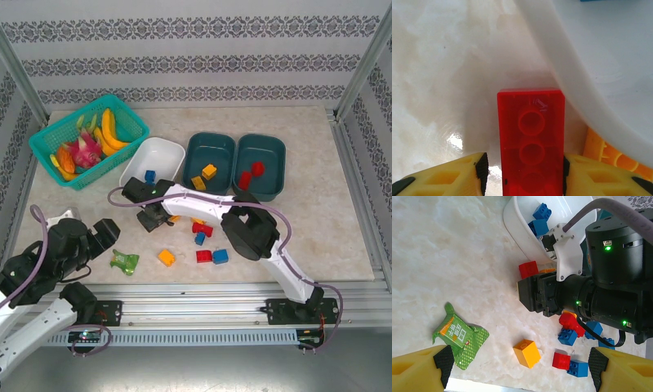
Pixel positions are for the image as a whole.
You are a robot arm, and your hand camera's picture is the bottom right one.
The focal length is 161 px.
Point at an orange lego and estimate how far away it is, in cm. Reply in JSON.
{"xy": [526, 353], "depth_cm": 28.8}
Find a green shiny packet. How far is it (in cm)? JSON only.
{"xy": [459, 335], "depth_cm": 23.7}
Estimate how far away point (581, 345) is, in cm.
42.7
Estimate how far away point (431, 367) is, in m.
0.07
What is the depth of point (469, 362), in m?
0.25
